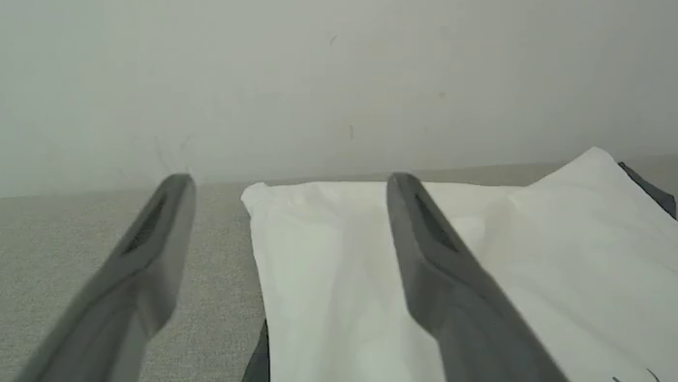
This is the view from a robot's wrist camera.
Can you measure the spot at column 150, row 246 to the spot at column 169, row 38? In centimeters, please. Answer: 50.9 cm
What distance is there between the spot at column 392, row 97 and the spot at column 668, row 316? In centimeters, please. Answer: 38.0 cm
Tell me how far into the scene the spot at column 668, row 316 sits, measured from the camera. In centimeters, please. Answer: 31.2 cm
Tell me the distance from the viewpoint to the spot at column 169, row 38. In centimeters, please. Answer: 52.6 cm
How far off is the spot at column 53, row 100 from whoever took this picture? In centimeters, please. Answer: 54.1 cm
how far is it the spot at column 53, row 100 to the spot at column 368, row 49
In centimeters, please. Answer: 38.5 cm
Does the spot at column 150, row 246 or the spot at column 26, row 29 sit farther from the camera? Answer: The spot at column 26, row 29
How far off is the spot at column 368, row 49 from whoever took this picture? In centimeters, please. Answer: 57.2 cm
